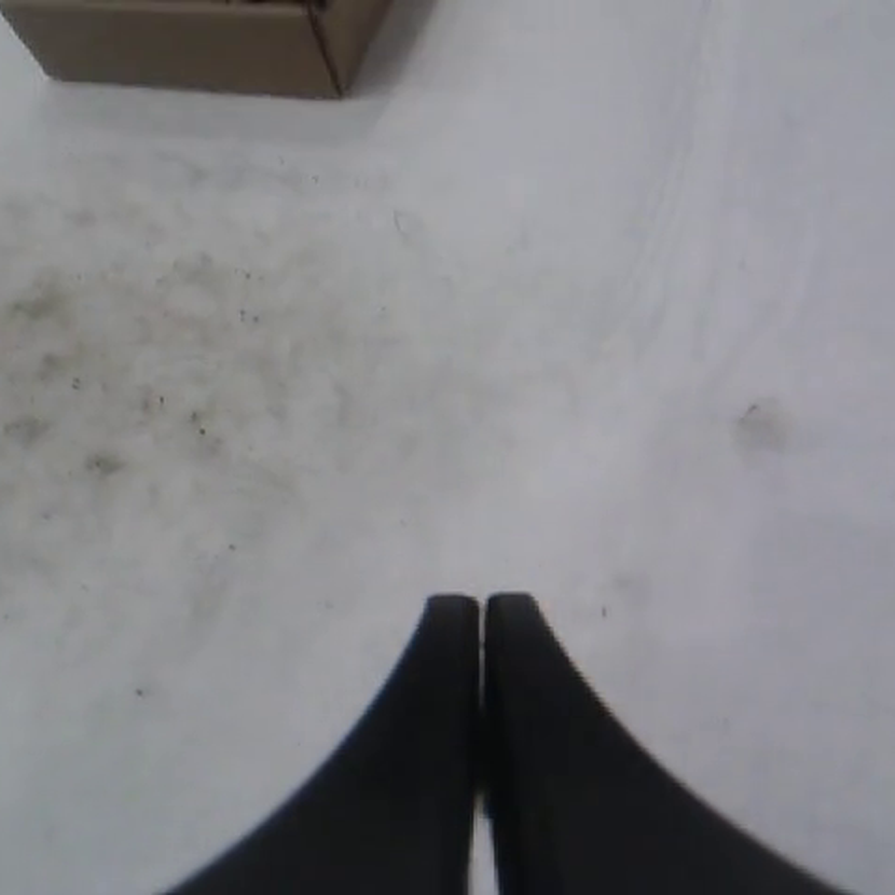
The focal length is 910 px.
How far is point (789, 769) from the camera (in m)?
0.22
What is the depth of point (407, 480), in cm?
28.2
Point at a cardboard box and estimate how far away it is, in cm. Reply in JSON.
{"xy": [289, 47], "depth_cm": 37.2}
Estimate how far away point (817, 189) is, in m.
0.32
